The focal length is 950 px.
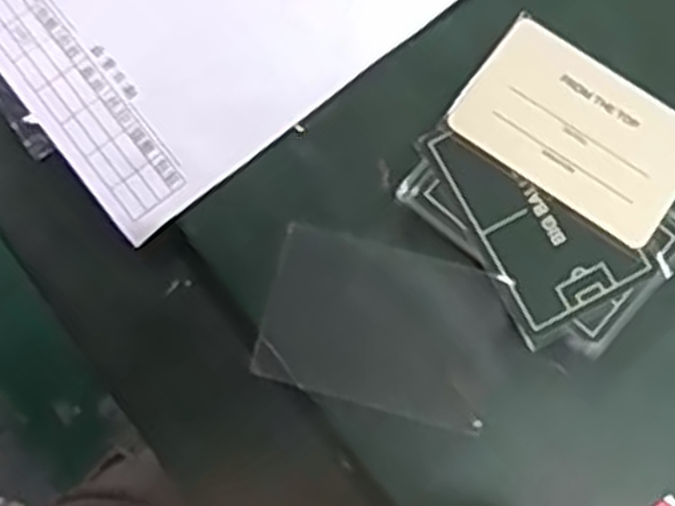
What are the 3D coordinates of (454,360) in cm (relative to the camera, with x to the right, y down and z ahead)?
(4.2, 3.9, 34.1)

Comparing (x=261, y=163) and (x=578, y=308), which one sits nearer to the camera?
(x=578, y=308)

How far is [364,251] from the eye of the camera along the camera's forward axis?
350mm

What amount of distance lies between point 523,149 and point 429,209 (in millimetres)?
41

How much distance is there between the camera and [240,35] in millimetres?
376

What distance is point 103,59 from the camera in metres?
0.376

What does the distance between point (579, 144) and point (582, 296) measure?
2.22 inches

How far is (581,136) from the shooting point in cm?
34.3

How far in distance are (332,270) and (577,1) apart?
0.477 ft

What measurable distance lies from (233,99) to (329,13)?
0.051m

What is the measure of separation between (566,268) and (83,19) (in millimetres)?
211

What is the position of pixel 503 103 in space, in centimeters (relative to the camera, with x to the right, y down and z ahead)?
(6.1, -5.5, 34.4)

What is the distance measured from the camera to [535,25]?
13.72 inches

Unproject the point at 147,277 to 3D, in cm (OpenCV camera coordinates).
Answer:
(-7.3, 0.9, 37.3)

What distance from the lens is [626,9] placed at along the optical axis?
1.210 feet

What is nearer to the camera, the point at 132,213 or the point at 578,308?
the point at 578,308

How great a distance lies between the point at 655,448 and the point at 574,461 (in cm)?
3.0

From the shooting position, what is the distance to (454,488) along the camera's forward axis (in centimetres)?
34.0

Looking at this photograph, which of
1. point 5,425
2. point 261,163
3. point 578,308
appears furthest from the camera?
point 5,425

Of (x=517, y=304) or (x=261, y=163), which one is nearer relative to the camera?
(x=517, y=304)

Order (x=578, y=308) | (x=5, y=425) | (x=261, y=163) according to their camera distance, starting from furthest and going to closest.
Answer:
(x=5, y=425)
(x=261, y=163)
(x=578, y=308)

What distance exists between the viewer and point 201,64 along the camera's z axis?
374 millimetres

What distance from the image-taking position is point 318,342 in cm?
35.2
